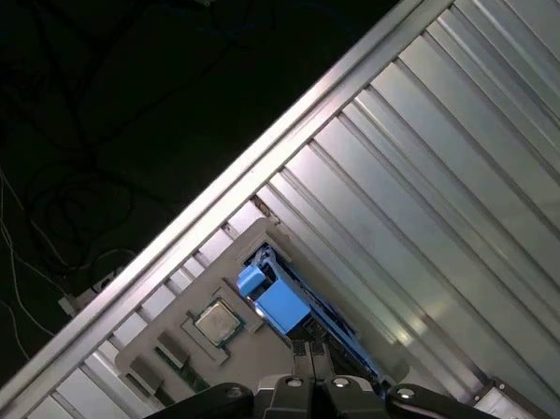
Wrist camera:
Tell me: the surface at (420, 61) or the surface at (233, 157), which is nearer the camera?
=> surface at (420, 61)
Guess how far the surface at (136, 84) is from the lens. Answer in mm. No need to be exact. Leave out the unit.
=> 1165
Work out which of the surface at (248, 125) and the surface at (468, 260) is closer to the camera.
=> surface at (468, 260)
What distance is the surface at (124, 184) from the camera at? Answer in mm. No need to be exact. Leave out the unit.
=> 1174
Let me know whether the surface at (136, 150) is farther from the camera than 490 millimetres. (yes/no)
=> Yes
How far apart, point to point, are the surface at (233, 157) and the surface at (124, 184)? Answer in mm. No need to be exact. Leave out the unit.
=> 353
How distant is the surface at (420, 61) from the surface at (468, 260)? Answer in mm. No need to be exact. Leave out the unit.
=> 208
